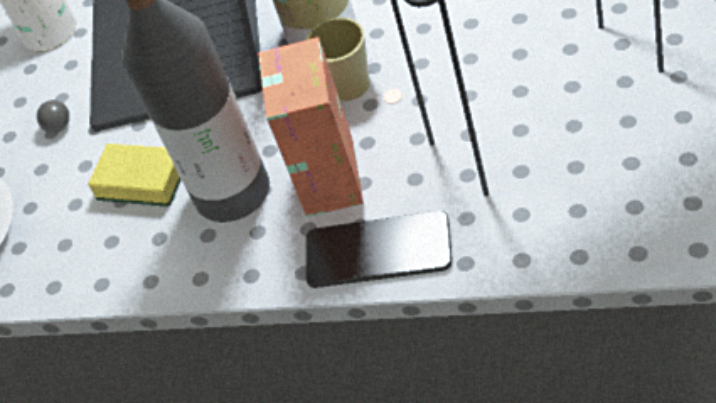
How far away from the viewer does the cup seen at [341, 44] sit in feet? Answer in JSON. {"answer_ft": 4.9}
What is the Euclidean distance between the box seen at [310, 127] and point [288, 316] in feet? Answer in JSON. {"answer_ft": 0.6}
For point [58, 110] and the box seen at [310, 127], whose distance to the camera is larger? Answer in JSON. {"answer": "point [58, 110]"}
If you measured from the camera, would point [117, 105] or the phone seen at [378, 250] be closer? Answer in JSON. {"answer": "phone seen at [378, 250]"}
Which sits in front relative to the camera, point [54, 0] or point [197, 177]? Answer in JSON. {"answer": "point [197, 177]"}
